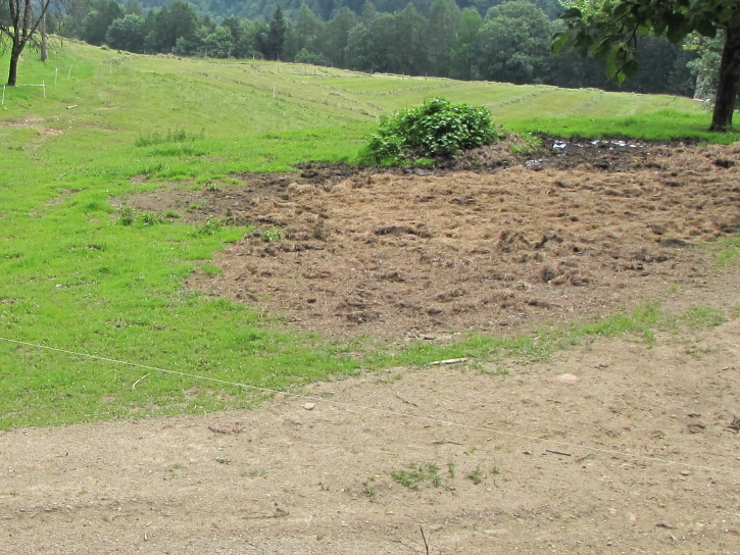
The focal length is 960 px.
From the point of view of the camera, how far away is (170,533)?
25.3ft

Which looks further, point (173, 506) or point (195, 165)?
point (195, 165)

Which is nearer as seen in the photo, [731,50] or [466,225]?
[466,225]

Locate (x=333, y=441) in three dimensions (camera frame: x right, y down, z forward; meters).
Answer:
(-0.40, 1.58, 9.61)

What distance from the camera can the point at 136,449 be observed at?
9238 millimetres

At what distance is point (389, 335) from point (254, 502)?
181 inches

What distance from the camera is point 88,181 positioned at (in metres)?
21.5

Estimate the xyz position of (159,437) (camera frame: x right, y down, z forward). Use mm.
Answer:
(-2122, 1601, 9563)

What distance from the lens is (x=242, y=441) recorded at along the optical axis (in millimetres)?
9573

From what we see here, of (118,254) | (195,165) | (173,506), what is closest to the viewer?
(173,506)

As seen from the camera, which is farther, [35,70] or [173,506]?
[35,70]

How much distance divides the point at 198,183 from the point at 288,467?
13075 millimetres

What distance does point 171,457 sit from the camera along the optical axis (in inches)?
358

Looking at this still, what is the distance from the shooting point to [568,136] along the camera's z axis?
26.0m

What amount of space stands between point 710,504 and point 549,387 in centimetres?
272

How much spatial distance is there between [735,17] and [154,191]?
1684 centimetres

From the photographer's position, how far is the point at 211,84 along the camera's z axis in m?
56.6

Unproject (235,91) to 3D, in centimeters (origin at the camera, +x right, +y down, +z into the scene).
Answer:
(-800, -1105, 5563)

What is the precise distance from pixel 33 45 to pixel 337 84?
74.6ft

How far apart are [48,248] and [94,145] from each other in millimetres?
18341

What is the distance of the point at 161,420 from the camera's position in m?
9.99

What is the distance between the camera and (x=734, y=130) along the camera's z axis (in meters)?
27.2

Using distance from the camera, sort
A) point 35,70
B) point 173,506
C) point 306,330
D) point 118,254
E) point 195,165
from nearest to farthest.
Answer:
point 173,506, point 306,330, point 118,254, point 195,165, point 35,70
